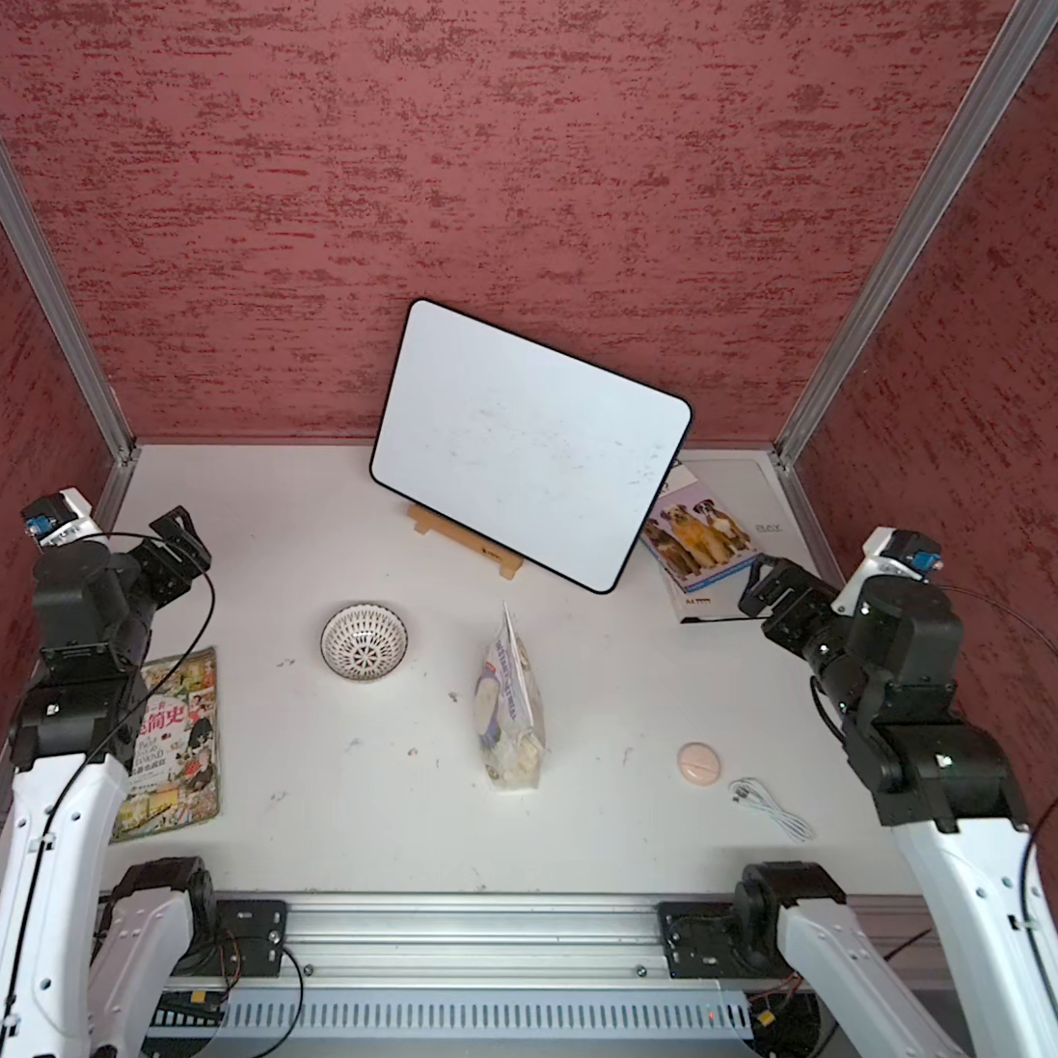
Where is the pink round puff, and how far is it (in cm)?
(699, 764), 86.5 cm
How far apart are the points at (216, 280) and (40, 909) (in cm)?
83.3
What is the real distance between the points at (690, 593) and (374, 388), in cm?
59.3
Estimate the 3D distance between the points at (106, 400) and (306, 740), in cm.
66.5
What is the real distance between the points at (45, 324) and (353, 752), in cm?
76.8
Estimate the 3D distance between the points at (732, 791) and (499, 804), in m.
0.29
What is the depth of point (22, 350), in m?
0.98
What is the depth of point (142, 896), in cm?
63.9
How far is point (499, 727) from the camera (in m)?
0.78
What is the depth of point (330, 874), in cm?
80.6
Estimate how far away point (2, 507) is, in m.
0.92
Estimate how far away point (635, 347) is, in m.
1.11
